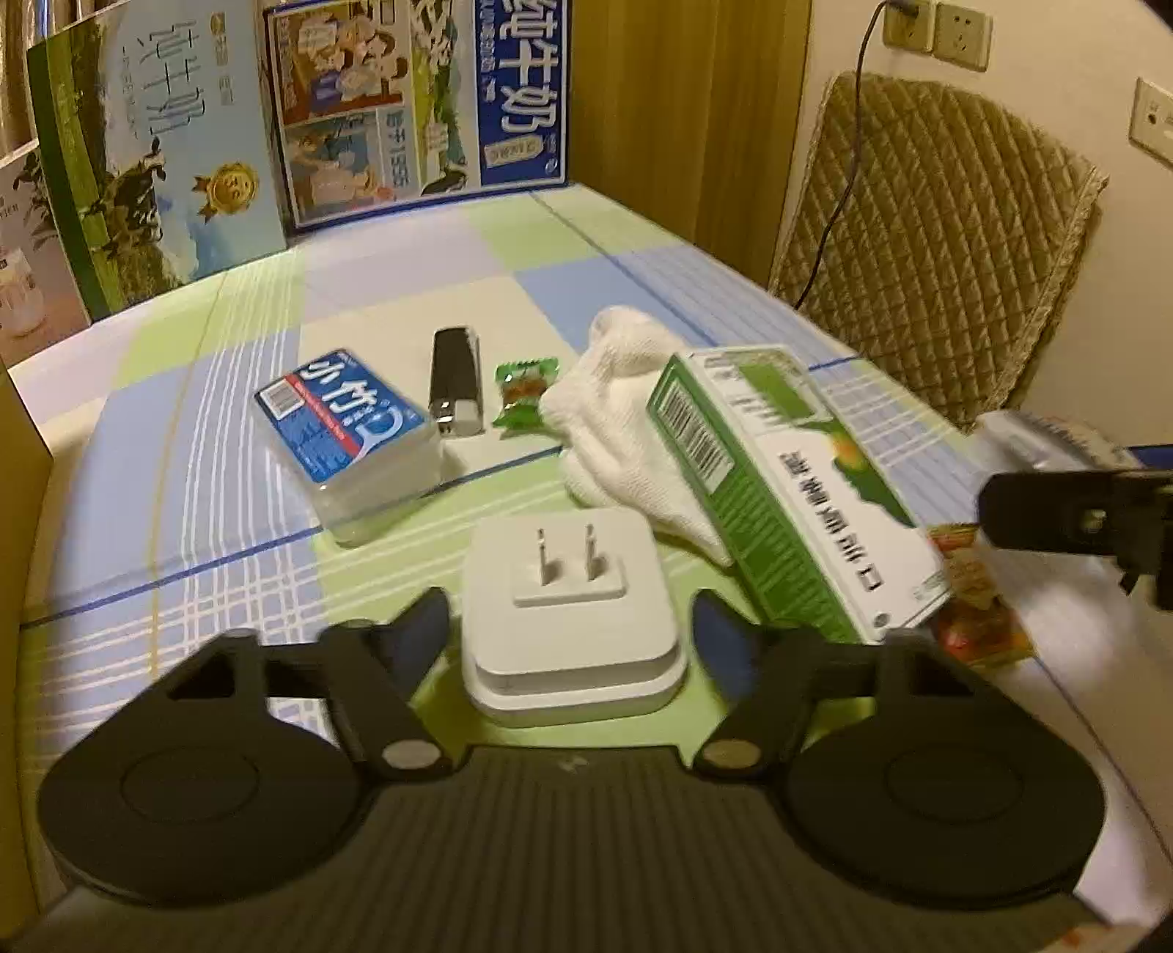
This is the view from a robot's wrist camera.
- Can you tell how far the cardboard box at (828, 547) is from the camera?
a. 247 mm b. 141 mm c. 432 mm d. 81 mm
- b. 141 mm
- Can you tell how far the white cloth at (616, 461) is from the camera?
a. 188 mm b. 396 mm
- a. 188 mm
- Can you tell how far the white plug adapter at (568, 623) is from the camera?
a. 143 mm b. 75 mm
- a. 143 mm
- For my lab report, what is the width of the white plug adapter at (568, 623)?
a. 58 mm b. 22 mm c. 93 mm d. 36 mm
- a. 58 mm
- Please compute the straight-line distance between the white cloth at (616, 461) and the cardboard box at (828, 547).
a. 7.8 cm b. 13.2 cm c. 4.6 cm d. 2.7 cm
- a. 7.8 cm
